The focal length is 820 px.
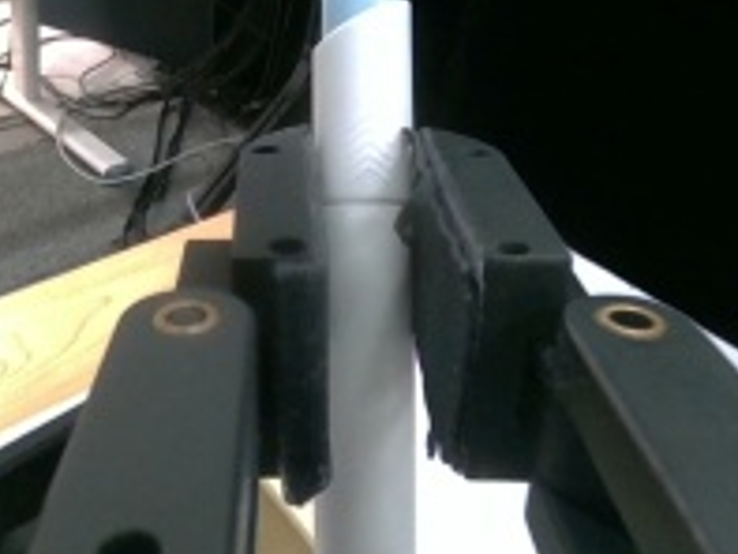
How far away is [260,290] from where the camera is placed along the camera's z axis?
0.274 feet

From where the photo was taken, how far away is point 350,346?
109mm

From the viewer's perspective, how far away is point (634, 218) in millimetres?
1200

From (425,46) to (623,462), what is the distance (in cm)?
137.6

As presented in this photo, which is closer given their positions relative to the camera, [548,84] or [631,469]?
[631,469]

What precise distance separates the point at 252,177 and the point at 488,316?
0.037m

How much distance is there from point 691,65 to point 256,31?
0.869 m

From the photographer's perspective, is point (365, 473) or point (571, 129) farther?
point (571, 129)

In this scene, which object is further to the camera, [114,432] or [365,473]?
[365,473]

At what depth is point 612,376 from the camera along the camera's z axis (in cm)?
6.8

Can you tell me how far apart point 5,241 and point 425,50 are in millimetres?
819

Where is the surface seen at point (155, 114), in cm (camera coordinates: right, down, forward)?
(-51.0, -38.9, 190.8)

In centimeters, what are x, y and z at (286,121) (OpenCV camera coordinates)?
(-15.7, -29.3, 152.7)

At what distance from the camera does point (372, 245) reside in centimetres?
10.9

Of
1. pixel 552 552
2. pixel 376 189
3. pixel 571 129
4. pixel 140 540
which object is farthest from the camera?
pixel 571 129

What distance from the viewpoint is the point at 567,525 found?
78 mm

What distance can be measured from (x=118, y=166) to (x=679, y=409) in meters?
1.692

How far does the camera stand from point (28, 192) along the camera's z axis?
61.54 inches

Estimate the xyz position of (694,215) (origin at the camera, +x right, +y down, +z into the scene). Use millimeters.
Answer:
(440, -84, 1138)

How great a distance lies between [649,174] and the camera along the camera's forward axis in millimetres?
1168

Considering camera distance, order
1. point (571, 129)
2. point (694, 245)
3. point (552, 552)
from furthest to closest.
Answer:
point (571, 129) > point (694, 245) > point (552, 552)

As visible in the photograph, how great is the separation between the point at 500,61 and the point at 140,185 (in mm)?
784

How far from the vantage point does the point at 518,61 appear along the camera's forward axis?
1.281 meters
